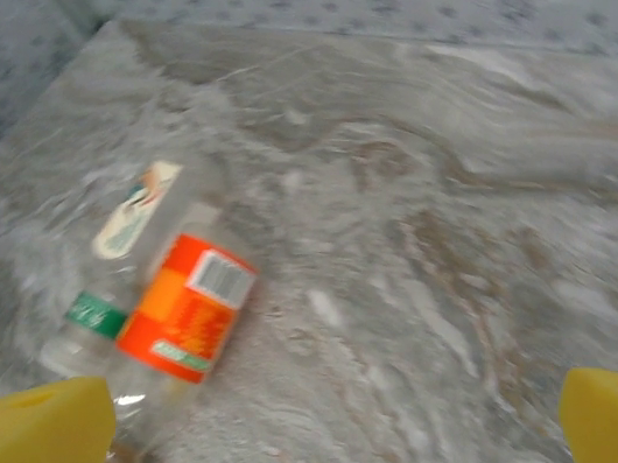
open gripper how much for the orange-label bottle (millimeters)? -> 53 mm
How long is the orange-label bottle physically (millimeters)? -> 75 mm
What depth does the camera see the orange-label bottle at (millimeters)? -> 255 mm
